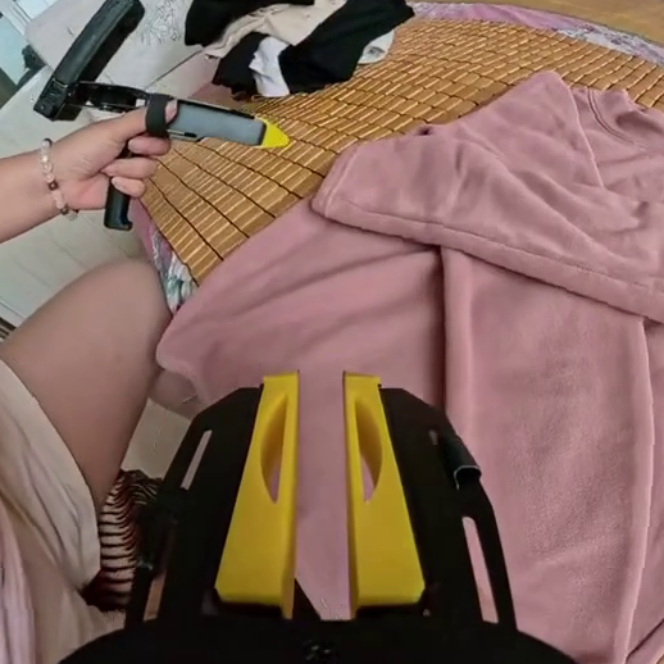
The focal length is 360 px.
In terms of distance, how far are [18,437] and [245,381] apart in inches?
8.36

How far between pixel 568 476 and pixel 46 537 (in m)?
0.38

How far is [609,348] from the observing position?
7.59 inches

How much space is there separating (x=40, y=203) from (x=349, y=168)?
0.30 meters

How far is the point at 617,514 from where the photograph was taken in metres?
0.15

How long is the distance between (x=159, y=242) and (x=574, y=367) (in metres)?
0.50

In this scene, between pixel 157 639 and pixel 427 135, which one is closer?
pixel 157 639

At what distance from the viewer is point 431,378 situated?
9.00 inches

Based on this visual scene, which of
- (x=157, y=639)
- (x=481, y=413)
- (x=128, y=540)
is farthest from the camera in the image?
(x=128, y=540)

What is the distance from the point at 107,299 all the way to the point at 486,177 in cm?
42.4

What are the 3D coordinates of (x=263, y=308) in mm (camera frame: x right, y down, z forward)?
(-60, -21, 311)

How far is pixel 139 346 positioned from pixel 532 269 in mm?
400

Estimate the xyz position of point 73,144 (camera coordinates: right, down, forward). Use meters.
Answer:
(-0.212, -0.163, 0.234)

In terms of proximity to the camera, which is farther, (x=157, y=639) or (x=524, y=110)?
(x=524, y=110)

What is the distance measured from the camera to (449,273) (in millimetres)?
258

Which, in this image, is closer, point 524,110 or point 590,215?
point 590,215

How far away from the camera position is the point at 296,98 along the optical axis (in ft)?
1.86

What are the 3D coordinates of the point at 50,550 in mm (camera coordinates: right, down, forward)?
(-227, 168, 198)

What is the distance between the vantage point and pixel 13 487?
0.20 m

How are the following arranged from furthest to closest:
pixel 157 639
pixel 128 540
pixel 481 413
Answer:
pixel 128 540 > pixel 481 413 > pixel 157 639

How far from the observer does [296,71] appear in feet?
1.71

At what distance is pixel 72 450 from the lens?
27.1 cm

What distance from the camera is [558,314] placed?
0.707ft
